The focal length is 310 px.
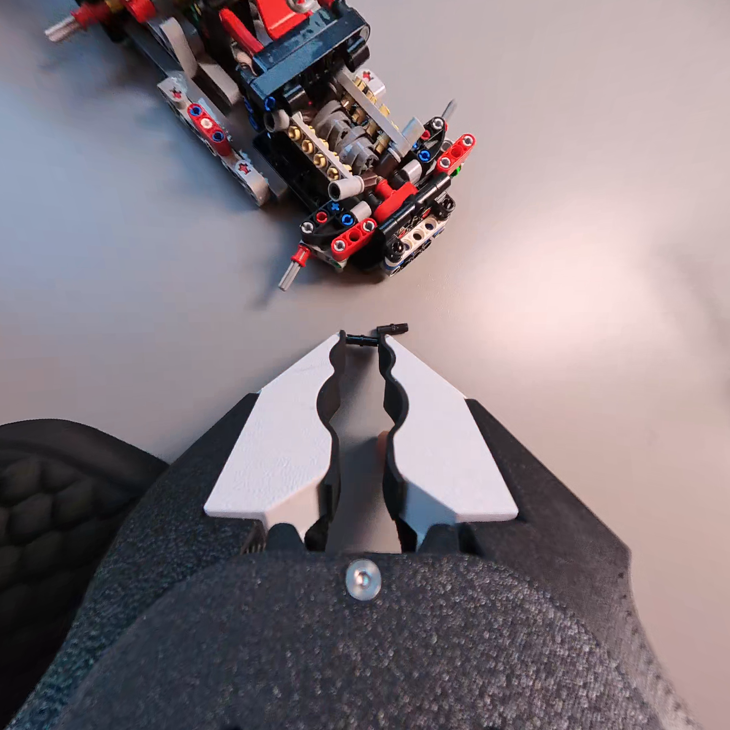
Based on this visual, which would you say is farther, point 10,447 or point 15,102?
point 15,102

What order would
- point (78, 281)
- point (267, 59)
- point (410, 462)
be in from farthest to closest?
point (78, 281), point (267, 59), point (410, 462)

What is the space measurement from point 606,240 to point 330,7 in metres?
0.18

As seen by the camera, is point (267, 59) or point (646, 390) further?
point (646, 390)

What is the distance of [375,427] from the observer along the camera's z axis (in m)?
0.16

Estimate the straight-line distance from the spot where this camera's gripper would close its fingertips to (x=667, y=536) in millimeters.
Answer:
192

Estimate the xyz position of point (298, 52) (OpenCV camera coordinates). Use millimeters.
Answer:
(-25, -118, 115)

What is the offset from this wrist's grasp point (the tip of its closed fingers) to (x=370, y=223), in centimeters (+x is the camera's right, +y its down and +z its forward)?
(0.2, -4.9, -1.5)

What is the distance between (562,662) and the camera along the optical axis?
0.04 m

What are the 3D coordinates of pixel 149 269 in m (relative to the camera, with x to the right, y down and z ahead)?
(-0.109, -0.048, 0.155)

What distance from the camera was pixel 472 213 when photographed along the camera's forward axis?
0.563ft

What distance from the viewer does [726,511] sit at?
16.6cm

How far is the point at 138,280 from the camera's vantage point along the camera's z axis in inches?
6.07

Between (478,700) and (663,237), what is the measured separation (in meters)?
0.24

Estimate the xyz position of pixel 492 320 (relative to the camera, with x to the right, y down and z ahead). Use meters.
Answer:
(0.069, -0.024, 0.167)

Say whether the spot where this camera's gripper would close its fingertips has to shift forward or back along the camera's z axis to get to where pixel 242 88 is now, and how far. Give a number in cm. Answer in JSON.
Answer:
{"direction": "back", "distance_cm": 3.4}

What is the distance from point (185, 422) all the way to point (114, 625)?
0.11 m

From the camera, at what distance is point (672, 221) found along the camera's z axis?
0.18 metres

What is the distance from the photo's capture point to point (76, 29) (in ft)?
0.48

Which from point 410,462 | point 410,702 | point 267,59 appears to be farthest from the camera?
point 267,59

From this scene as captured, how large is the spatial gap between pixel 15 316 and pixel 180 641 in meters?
0.19

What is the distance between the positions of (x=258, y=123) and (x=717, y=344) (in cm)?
26.6

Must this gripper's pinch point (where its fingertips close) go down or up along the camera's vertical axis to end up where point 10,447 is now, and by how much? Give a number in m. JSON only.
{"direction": "down", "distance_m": 0.048}

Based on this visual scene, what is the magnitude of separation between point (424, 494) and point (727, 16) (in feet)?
1.18

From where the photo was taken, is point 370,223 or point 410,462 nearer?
point 410,462

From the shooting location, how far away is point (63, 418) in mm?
145

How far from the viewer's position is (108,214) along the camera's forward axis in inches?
6.14
